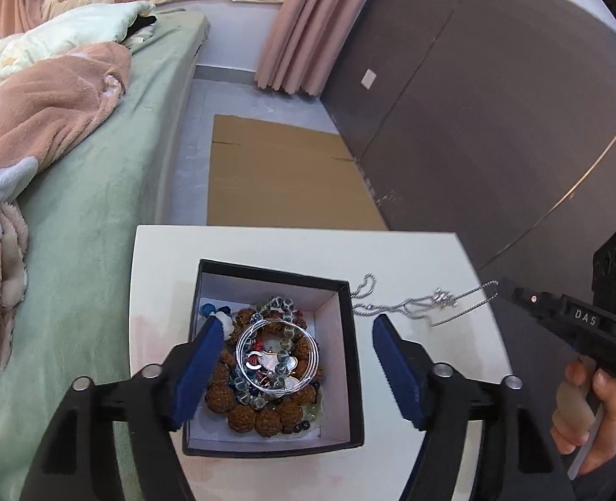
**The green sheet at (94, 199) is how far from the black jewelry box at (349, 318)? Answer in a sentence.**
Taking depth into account, the black jewelry box at (349, 318) and the green sheet at (94, 199) are 270 millimeters apart.

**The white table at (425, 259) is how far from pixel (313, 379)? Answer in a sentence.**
Taking depth into account, pixel (313, 379) and the white table at (425, 259) are 237 millimeters apart.

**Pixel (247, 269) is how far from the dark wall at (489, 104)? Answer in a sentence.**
Taking depth into account, the dark wall at (489, 104) and pixel (247, 269) are 870 millimeters apart.

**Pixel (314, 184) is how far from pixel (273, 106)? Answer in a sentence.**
Taking depth into account, pixel (273, 106) and pixel (314, 184) are 658 millimeters apart.

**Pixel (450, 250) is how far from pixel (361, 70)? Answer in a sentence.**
Taking depth into account, pixel (361, 70) and pixel (450, 250) are 1248 millimeters apart.

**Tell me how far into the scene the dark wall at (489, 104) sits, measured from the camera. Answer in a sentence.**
The dark wall at (489, 104) has a depth from the camera of 581 millimeters.

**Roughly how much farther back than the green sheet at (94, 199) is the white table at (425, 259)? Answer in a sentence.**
With the green sheet at (94, 199) set to zero depth, the white table at (425, 259) sits at 129 millimeters.

